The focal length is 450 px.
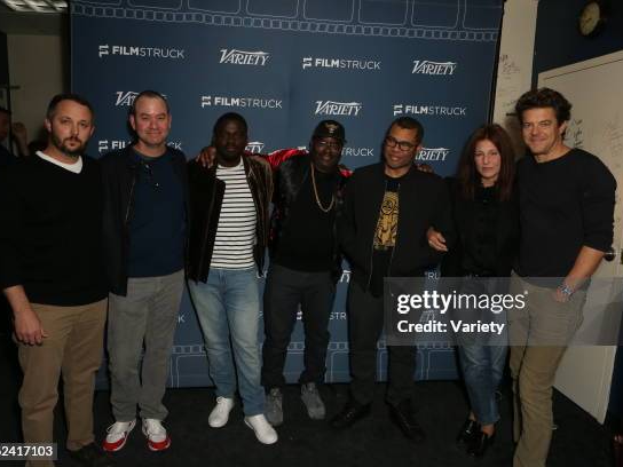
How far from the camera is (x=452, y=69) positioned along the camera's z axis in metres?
3.14

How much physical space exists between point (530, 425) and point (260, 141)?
2290mm

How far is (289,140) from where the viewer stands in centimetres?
308

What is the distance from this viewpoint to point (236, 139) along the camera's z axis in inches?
97.2

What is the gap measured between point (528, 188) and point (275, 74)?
5.69ft

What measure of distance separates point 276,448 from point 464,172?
1.90 metres

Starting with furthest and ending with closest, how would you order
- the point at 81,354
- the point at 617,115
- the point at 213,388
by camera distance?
the point at 213,388 → the point at 617,115 → the point at 81,354

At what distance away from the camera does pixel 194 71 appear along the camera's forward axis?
2.91m

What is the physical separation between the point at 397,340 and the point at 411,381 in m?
0.28

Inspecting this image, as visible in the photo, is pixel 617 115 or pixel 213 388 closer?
pixel 617 115

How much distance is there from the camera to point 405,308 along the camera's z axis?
9.34 feet

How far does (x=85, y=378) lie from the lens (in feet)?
7.66

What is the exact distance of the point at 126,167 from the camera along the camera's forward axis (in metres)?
2.30

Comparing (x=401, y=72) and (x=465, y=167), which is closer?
(x=465, y=167)

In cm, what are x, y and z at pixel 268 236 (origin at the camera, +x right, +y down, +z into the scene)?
(-26, 2, 277)

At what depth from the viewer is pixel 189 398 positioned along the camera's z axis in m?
3.15

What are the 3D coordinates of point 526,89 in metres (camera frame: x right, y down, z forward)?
(1.67, -1.12, 3.48)

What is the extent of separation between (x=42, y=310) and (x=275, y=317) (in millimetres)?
1214

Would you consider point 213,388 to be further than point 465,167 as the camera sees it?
Yes

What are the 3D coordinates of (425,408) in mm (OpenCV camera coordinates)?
(794, 1216, 3127)

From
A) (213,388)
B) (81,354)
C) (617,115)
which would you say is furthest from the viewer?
(213,388)

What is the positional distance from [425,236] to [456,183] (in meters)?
0.34

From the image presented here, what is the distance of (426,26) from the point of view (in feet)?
10.0
